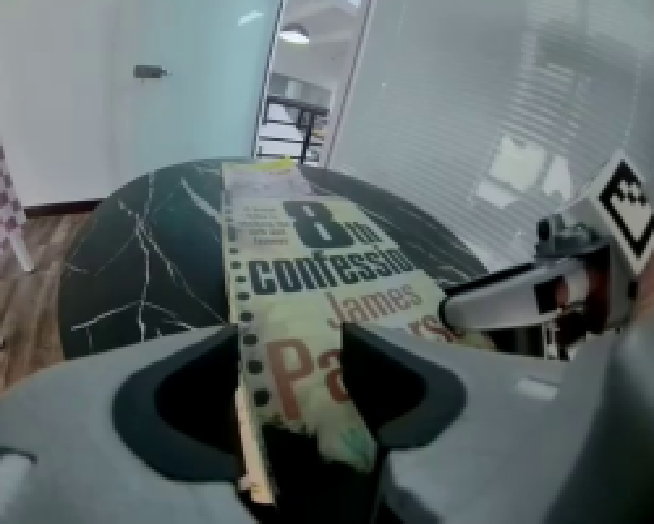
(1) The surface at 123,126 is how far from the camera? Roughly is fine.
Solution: Depth: 31 in.
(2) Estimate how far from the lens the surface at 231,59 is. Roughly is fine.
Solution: The surface at 231,59 sits about 40 in away.
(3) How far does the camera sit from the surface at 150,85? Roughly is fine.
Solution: The depth is 30 in.
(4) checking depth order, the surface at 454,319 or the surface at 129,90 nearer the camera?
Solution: The nearer one is the surface at 454,319.
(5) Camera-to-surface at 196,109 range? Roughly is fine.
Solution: Maybe 43 in.
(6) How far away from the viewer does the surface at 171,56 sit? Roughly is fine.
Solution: It's about 29 in away.
